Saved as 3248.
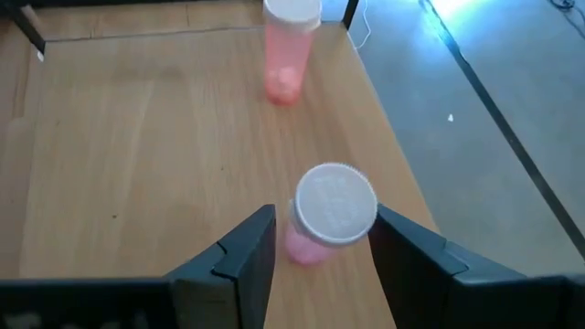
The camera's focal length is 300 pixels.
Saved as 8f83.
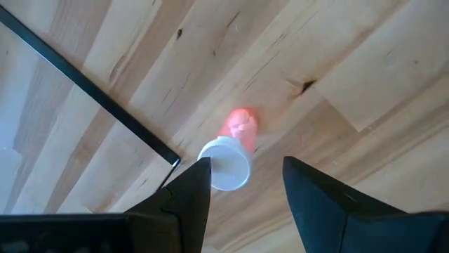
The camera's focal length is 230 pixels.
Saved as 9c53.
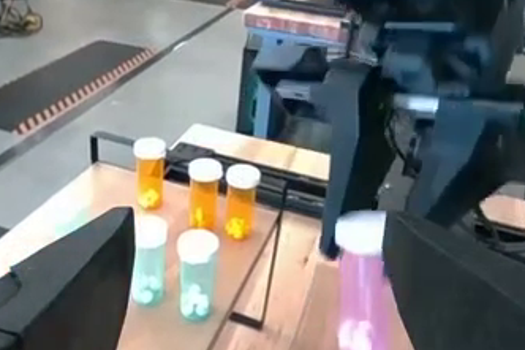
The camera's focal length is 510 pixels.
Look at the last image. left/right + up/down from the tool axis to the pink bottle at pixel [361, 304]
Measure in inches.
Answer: right: 1.8 and down: 2.9
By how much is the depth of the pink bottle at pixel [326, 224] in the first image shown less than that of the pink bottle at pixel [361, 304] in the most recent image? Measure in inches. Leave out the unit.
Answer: 4.5
